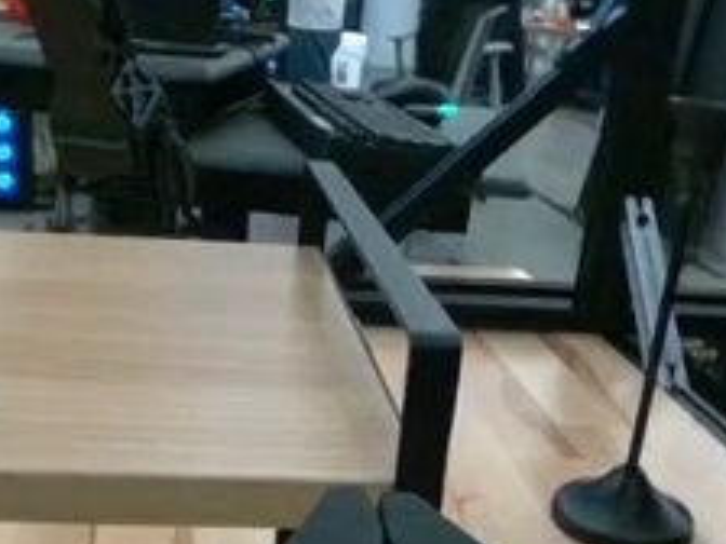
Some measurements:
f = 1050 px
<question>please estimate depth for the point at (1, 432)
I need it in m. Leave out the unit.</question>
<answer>0.216</answer>
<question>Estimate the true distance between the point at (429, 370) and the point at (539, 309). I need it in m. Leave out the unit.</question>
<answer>0.489</answer>
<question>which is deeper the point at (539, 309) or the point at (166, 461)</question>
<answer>point at (539, 309)</answer>
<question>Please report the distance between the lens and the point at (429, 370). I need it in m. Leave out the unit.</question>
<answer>0.210</answer>
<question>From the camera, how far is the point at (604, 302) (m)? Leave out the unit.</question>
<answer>0.699</answer>
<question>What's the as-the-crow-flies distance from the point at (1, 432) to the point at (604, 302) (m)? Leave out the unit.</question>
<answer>0.536</answer>
